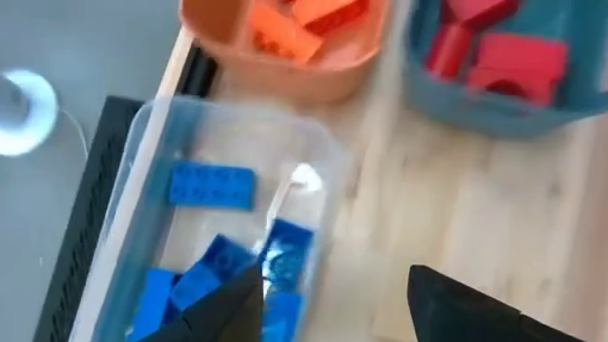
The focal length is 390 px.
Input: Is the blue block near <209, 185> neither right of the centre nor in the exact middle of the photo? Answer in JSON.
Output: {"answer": "yes"}
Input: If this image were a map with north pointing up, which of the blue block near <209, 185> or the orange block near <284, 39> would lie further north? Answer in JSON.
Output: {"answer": "the orange block"}
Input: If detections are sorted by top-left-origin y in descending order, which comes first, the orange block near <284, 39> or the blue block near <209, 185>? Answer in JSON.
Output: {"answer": "the blue block"}
